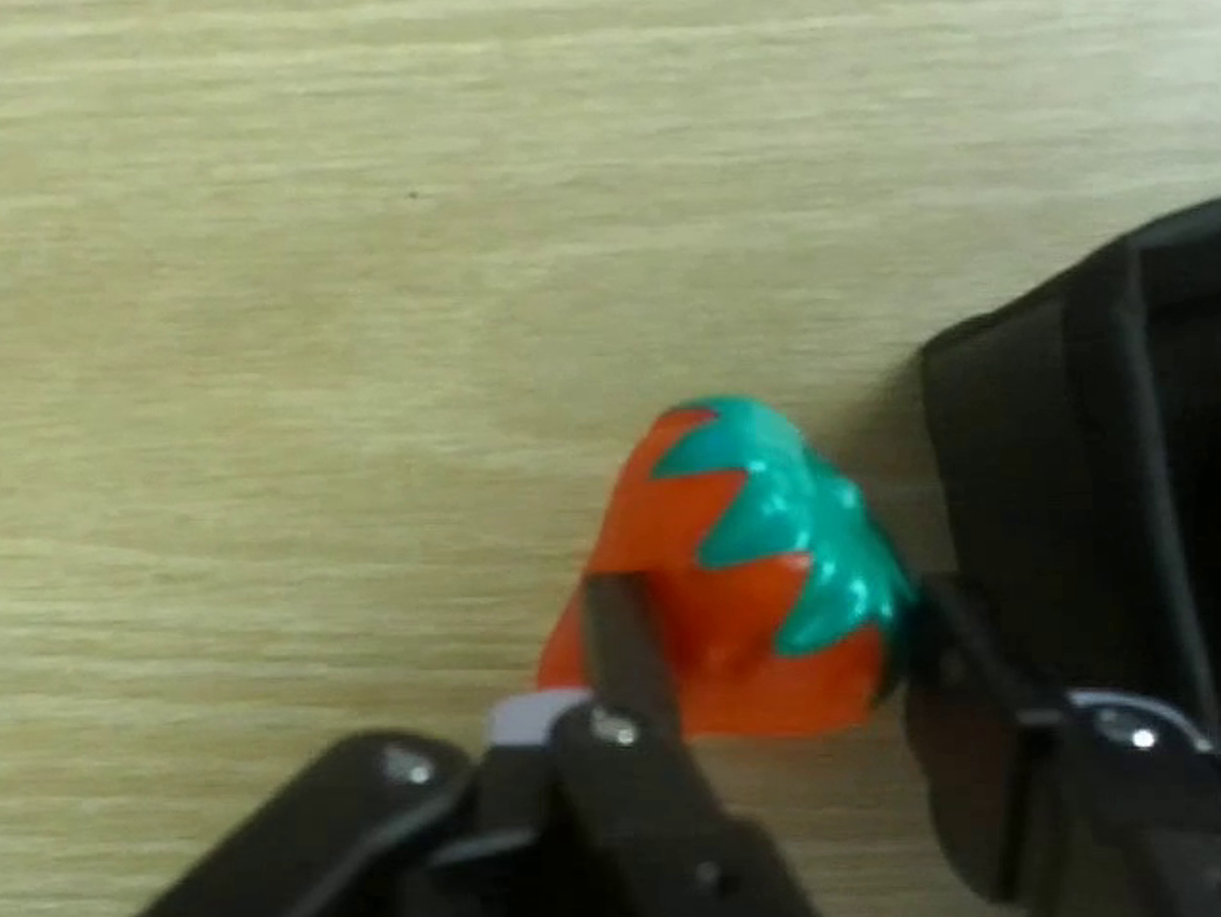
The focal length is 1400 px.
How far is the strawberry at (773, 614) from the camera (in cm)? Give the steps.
Real span ≈ 4.5 cm
Edge pixels: (654, 422), (843, 726)
Span in the image = sqrt((843 - 654)^2 + (726 - 422)^2) = 358 px
Depth = focal length * real span / span in the image = 1400 * 4.5 / 358 = 17.6 cm
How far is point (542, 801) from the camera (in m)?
0.123
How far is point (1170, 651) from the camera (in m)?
0.160
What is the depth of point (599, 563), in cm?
17.8
